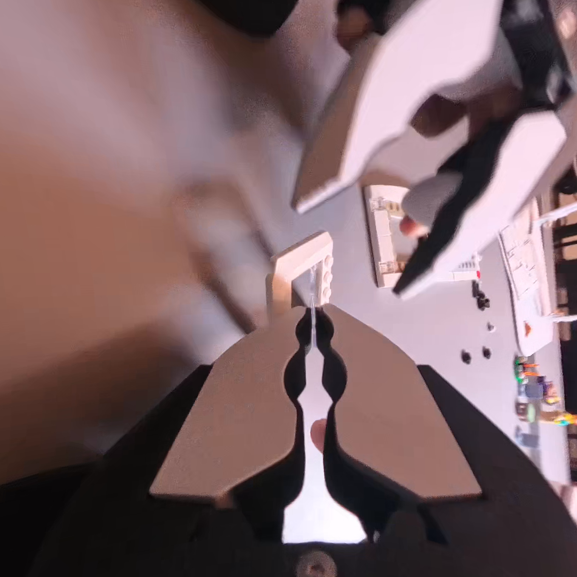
Hey, which is nearer the camera, the spot at pixel (168, 52) or the spot at pixel (354, 150)?
Answer: spot at pixel (354, 150)
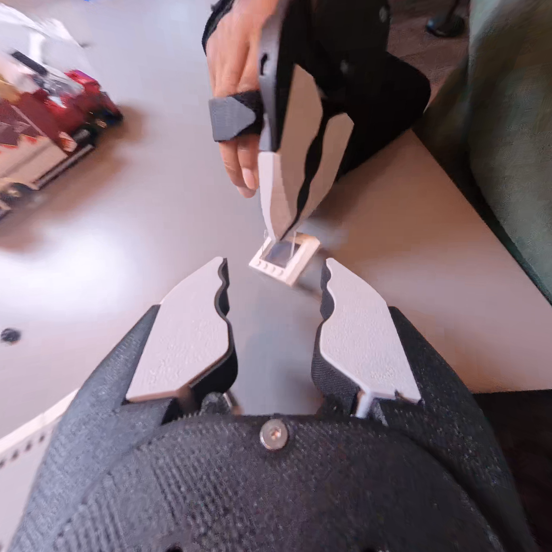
Hey, which is nearer the camera, the spot at pixel (245, 239) or the spot at pixel (391, 519)?
Answer: spot at pixel (391, 519)
